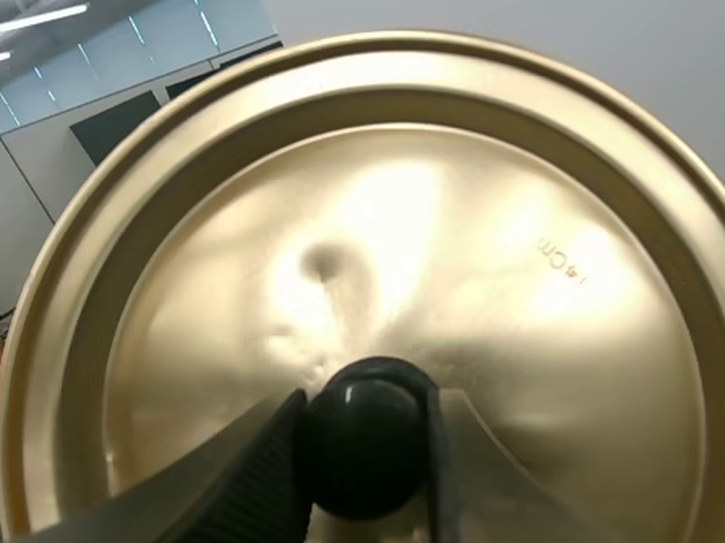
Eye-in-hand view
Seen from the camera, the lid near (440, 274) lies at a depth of 0.141 m.
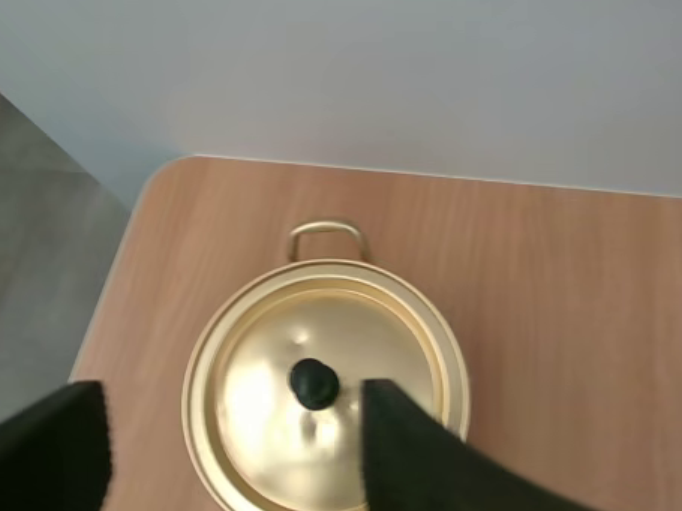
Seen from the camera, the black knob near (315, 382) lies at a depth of 0.323 m.
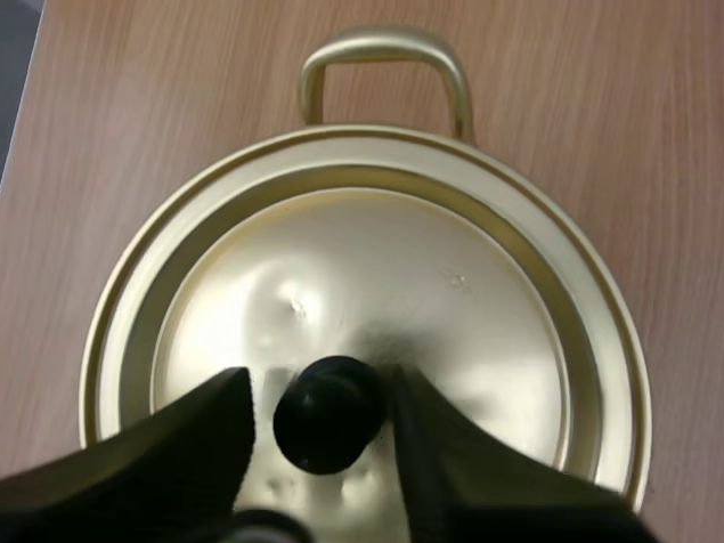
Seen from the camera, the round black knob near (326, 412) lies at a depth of 0.115 m.
